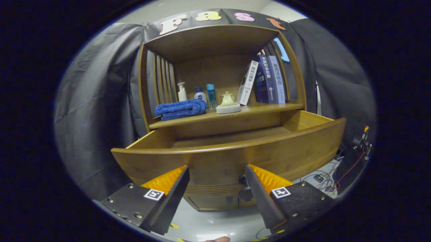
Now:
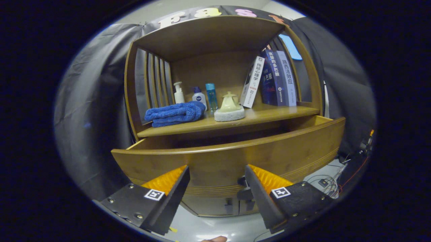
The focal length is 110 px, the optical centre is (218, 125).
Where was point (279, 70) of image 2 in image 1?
[271, 72]
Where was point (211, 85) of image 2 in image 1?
[211, 86]
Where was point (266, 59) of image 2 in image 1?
[260, 63]
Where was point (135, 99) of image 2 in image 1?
[147, 95]
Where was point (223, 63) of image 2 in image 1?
[222, 65]
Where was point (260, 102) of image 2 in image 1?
[254, 100]
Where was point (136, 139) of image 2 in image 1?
[148, 131]
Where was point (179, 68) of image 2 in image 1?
[182, 69]
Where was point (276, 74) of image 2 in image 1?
[268, 76]
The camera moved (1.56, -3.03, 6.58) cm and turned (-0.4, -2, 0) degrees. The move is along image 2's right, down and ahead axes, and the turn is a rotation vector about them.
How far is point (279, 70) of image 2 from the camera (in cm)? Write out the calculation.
In image 1: (271, 72)
Lens distortion: too large to triangulate
Depth by eye ≈ 30.9 cm
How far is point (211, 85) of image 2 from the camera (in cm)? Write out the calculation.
In image 1: (211, 86)
Lens distortion: too large to triangulate
Depth by eye ≈ 45.7 cm
